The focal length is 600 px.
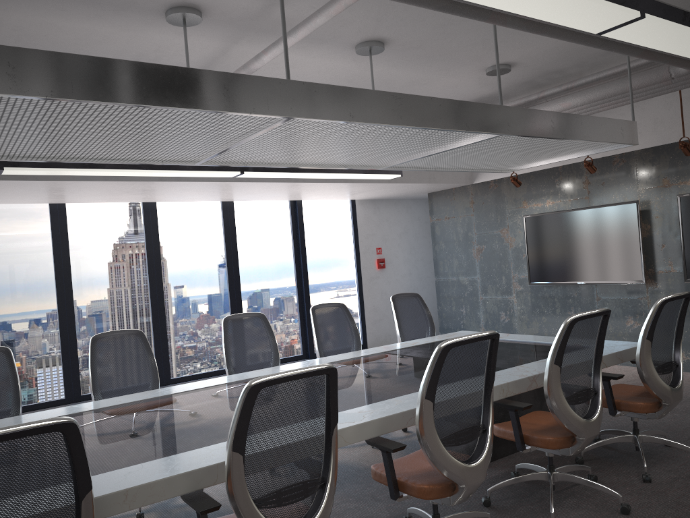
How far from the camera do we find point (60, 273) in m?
7.49

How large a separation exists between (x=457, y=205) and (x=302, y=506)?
740 centimetres

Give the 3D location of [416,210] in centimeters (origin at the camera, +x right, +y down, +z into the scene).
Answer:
(129, -87, 1082)

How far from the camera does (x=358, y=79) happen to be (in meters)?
6.03

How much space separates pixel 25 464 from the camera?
1.79 metres

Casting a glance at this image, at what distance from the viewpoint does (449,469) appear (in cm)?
275

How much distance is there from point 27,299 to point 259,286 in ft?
10.3

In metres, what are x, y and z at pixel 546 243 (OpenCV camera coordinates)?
(2.65, -0.20, 7.86)

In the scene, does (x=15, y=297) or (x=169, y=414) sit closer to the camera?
(x=169, y=414)

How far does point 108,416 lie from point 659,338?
11.6ft

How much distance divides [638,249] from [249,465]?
19.6 ft

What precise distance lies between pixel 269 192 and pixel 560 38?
4937 mm

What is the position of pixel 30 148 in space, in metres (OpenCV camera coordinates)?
(-1.75, -0.62, 3.32)

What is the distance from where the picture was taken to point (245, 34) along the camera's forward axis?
4.61m

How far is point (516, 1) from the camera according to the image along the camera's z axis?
7.29ft

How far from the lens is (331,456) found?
242 cm

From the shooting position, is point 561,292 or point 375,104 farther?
point 561,292

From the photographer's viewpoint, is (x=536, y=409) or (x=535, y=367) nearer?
(x=535, y=367)

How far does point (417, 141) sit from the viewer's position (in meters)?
4.07

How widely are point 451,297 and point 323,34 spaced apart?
568cm

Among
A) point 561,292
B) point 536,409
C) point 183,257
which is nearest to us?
point 536,409

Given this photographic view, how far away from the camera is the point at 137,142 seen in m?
3.40

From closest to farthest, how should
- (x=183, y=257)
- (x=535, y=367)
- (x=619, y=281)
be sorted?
(x=535, y=367)
(x=619, y=281)
(x=183, y=257)
